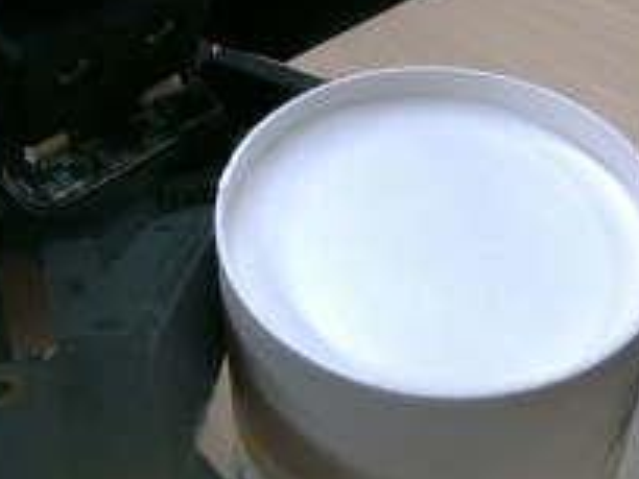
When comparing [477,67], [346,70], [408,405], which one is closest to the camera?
[408,405]

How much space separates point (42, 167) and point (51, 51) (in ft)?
0.09

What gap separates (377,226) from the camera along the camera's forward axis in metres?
0.08

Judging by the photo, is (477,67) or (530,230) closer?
(530,230)

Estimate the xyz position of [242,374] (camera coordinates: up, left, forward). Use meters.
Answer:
(-0.016, 0.009, 0.082)

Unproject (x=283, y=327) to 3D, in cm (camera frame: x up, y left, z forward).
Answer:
(-0.9, 0.4, 7.4)

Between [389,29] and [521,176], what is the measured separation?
412 millimetres

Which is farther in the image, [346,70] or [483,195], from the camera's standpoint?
[346,70]

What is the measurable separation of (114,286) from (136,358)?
12mm

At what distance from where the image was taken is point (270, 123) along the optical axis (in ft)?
0.28

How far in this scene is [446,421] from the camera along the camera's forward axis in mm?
67

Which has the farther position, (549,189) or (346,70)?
(346,70)

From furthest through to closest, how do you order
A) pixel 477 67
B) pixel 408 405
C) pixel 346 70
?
pixel 346 70
pixel 477 67
pixel 408 405

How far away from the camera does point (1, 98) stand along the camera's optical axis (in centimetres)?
12.8

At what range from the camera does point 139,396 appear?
6.9 centimetres

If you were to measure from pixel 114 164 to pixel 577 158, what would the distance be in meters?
0.09

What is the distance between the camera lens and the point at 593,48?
1.235 ft

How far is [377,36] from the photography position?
1.539 ft

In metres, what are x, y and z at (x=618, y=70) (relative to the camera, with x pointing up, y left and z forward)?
(0.092, -0.163, 0.356)

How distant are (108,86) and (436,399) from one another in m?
0.10

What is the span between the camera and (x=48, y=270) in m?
0.13

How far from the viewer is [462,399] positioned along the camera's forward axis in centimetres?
6.5
